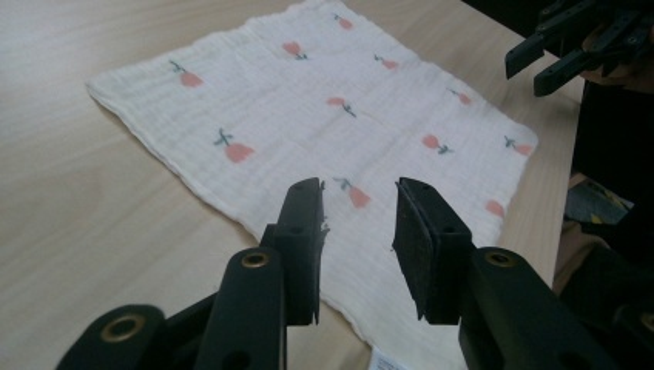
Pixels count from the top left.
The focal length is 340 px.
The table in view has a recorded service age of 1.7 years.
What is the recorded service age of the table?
1.7 years
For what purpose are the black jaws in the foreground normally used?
They are normally used to grasp and hold objects.
Could you estimate how far point [600, 60] is from the camera?
0.276 meters
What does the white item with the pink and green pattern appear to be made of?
Woven fabric, possibly cotton gauze
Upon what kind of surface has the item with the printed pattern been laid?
A light wood-grain tabletop
